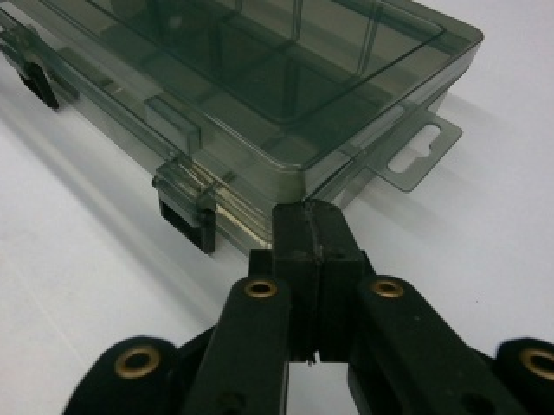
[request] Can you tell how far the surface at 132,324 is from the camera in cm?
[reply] 13.0 centimeters
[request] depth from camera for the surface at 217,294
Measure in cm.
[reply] 13.8 centimeters
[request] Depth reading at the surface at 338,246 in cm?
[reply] 7.9 centimeters
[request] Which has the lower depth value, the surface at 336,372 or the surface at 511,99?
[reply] the surface at 336,372
